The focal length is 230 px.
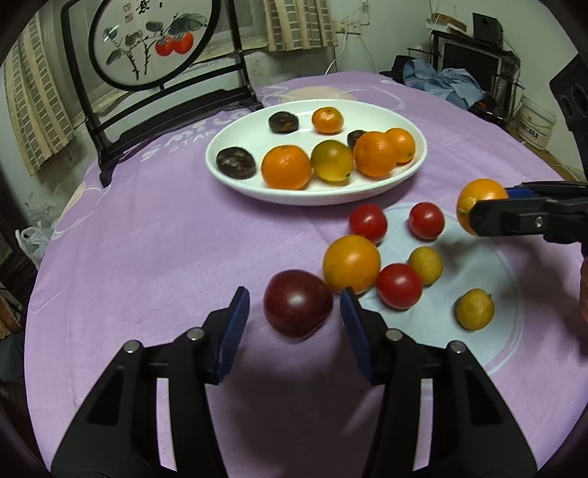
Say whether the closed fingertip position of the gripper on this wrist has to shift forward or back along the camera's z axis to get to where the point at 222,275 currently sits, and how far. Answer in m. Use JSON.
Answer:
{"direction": "forward", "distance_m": 0.030}

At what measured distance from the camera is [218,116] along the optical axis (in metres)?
0.409

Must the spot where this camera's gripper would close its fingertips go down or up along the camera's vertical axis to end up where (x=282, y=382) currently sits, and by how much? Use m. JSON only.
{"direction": "down", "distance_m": 0.049}

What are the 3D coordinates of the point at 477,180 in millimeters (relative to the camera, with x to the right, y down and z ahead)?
(106, -31, 96)

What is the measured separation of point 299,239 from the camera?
0.575 ft

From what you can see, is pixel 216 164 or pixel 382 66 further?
pixel 382 66

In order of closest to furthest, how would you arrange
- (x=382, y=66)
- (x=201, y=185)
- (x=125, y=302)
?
(x=125, y=302) → (x=201, y=185) → (x=382, y=66)

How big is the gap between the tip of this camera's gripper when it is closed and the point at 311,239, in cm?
5.5

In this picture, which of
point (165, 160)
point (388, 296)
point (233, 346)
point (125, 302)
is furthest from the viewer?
point (165, 160)

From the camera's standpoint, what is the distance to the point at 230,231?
7.44 inches

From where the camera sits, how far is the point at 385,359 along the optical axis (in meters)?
0.066

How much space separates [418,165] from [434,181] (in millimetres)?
60

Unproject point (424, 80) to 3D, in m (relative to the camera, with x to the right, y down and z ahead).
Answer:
(0.666, -0.782, 0.814)

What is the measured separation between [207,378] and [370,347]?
59mm

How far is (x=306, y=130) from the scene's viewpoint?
0.985ft

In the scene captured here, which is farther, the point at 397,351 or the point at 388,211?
the point at 388,211

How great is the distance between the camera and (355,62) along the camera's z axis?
0.993 metres

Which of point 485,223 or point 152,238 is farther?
point 152,238

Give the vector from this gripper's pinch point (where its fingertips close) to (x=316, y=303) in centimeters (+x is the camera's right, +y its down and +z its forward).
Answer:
(1.1, 0.0, -2.2)

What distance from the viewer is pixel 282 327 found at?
4.25 inches

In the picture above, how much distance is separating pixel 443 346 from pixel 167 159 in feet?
1.318

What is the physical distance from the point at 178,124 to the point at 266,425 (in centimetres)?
50.8

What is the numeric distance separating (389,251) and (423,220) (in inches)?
1.41

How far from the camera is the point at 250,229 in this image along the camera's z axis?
0.616 feet

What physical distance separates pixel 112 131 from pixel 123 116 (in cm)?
69.2

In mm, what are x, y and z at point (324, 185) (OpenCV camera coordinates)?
(29, -45, 207)

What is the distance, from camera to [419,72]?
82.3 centimetres
